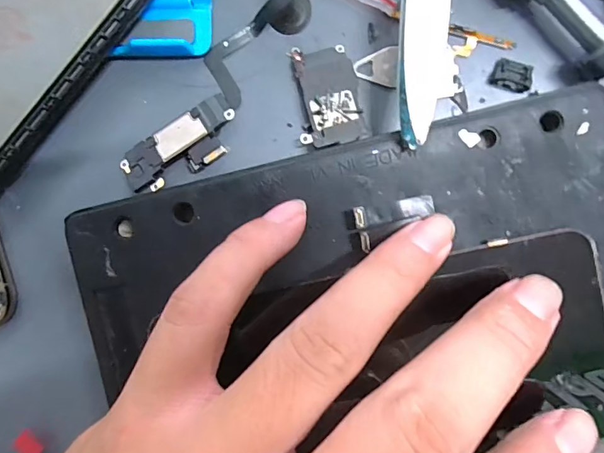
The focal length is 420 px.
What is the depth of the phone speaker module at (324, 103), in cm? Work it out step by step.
Edge pixels: (319, 50), (342, 143)
Real span ≈ 3.3 cm
Span in pixels = sqrt((342 - 319)^2 + (143 - 50)^2) = 96 px
Depth = focal length * real span / span in pixels = 420 * 3.3 / 96 = 14.4 cm
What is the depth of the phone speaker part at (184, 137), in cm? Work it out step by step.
Edge pixels: (128, 184), (235, 113)
Real span ≈ 4.5 cm
Span in pixels = sqrt((235 - 128)^2 + (184 - 113)^2) = 128 px
Depth = focal length * real span / span in pixels = 420 * 4.5 / 128 = 14.8 cm
